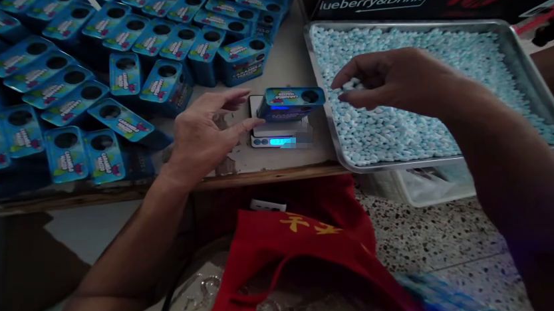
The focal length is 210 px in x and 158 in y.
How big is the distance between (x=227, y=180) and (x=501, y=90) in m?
0.638

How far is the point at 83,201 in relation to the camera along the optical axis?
29.5 centimetres

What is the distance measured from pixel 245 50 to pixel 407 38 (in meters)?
0.394

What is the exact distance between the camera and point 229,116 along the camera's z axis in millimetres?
356

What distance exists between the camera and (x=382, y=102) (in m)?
0.205

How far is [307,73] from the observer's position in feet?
1.339

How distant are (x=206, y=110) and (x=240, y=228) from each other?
0.193 metres

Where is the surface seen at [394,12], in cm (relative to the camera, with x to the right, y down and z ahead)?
(23.5, -37.7, 39.1)

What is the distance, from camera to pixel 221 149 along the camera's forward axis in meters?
0.233

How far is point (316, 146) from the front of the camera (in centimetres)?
38.2

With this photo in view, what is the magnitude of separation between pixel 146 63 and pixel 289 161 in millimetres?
294

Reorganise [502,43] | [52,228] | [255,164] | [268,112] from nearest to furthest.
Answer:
[268,112] → [255,164] → [502,43] → [52,228]

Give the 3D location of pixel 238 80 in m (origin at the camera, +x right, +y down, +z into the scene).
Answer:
(-0.067, -0.174, 0.349)

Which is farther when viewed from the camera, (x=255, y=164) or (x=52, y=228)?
(x=52, y=228)

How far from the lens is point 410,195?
93.3 cm

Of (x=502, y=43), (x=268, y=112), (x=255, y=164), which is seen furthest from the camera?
(x=502, y=43)

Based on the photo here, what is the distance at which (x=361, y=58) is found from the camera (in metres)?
0.207

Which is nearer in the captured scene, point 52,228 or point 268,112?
point 268,112

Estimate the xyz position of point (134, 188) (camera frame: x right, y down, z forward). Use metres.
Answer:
(-0.214, 0.064, 0.316)

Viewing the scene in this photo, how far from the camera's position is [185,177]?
22.7cm

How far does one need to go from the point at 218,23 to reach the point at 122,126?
240 mm

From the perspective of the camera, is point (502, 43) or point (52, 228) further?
point (52, 228)

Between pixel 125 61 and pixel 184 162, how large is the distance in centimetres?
22.2
